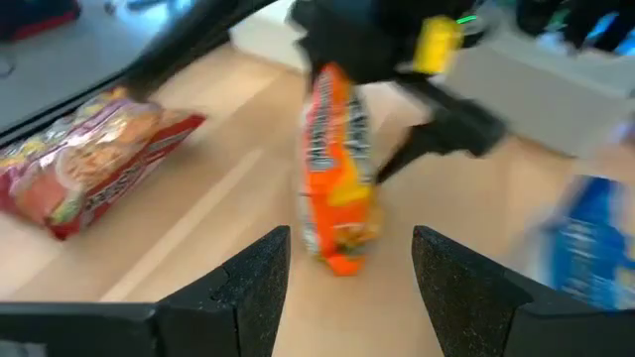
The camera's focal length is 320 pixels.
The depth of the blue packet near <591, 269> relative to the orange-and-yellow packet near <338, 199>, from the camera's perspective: closer.
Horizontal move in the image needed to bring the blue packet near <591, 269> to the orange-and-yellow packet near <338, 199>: left.
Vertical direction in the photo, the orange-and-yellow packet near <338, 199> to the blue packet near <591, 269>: down.
